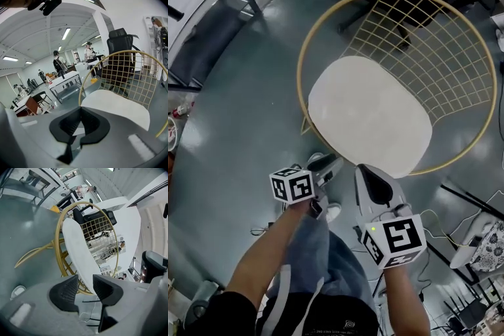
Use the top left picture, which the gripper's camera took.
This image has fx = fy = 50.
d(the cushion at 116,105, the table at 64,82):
0.90 meters
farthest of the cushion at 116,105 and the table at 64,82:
the table
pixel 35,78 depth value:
4.30 meters
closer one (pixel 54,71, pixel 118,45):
pixel 118,45
